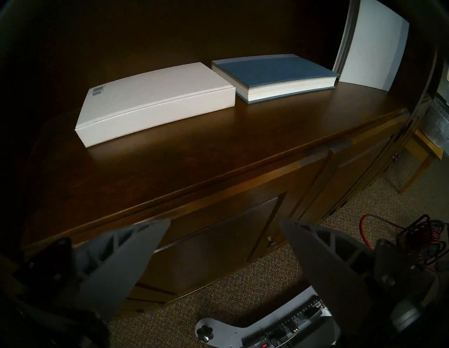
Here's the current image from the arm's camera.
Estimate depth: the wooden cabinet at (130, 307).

Its depth is about 42.1cm.

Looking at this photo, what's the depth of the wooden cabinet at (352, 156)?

It's 29.5cm away.

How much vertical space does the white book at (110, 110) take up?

I'd say 3.5cm.

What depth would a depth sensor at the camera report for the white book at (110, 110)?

Looks like 21.5cm.

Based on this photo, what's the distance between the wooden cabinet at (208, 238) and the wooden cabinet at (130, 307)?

It's about 40.6cm.

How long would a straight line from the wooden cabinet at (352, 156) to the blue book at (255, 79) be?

Best guess: 22.9cm.

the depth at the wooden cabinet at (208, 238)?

Looks like 26.9cm.

